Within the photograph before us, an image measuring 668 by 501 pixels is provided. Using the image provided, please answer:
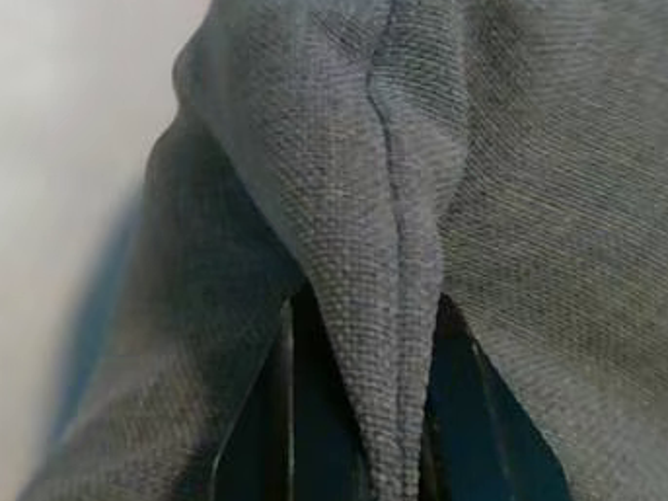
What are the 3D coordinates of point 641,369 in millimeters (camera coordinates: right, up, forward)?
(44, -17, 118)

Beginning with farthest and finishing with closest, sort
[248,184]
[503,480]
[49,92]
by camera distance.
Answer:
[49,92]
[248,184]
[503,480]

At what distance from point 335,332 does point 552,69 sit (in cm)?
6.5

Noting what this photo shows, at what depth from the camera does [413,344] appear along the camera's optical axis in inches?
3.09

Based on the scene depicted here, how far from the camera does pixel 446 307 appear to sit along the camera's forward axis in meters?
0.087

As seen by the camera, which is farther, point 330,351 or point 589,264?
point 589,264

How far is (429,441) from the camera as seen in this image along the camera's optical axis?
7.4cm

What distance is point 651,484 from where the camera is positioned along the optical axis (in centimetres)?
10.7

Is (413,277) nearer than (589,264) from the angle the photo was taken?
Yes

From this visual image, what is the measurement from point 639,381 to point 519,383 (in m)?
0.021

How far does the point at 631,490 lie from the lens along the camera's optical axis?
0.342ft

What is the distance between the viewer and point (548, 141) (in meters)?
0.118

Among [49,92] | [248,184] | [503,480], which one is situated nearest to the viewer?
[503,480]

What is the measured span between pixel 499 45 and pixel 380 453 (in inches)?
2.78

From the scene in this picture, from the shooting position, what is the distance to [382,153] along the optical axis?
3.54 inches

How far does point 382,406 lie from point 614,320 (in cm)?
5.6

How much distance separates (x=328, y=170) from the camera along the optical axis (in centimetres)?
8.7

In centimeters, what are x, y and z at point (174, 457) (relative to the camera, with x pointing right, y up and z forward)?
(-2.0, -2.5, 9.6)

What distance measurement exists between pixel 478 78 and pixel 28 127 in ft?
0.573

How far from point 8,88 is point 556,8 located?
0.184 meters

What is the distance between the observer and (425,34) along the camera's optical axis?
10.9 cm

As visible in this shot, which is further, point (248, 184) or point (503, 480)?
point (248, 184)

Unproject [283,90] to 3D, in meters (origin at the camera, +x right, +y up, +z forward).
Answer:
(-0.006, 0.020, 0.096)
